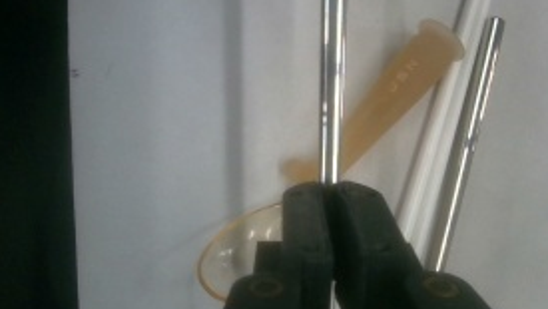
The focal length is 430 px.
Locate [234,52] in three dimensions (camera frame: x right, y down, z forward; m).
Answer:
(-0.015, -0.038, 0.168)

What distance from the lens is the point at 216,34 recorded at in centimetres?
16.8

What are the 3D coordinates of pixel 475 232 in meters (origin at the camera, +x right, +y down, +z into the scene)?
(0.085, 0.033, 0.177)

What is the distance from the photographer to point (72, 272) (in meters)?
0.164

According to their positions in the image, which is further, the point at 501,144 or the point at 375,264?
the point at 501,144

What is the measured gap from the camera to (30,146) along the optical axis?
0.171 metres

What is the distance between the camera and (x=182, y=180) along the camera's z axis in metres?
0.167

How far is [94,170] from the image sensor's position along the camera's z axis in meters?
0.165

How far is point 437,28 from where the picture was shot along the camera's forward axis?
0.555 feet

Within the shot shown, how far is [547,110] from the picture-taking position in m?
0.179

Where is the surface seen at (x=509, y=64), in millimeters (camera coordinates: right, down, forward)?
(97, -37, 177)

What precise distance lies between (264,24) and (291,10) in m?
0.012

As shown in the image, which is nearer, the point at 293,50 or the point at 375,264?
the point at 375,264

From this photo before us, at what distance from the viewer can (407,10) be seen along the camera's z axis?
6.85 inches

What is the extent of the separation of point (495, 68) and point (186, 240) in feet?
0.468

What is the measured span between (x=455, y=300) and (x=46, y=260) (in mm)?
157

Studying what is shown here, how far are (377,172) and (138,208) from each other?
0.095 metres

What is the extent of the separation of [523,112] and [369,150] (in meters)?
0.068

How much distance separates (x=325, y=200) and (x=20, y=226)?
0.133m

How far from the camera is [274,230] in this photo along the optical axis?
0.168 m

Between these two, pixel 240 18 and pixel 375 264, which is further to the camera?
pixel 240 18
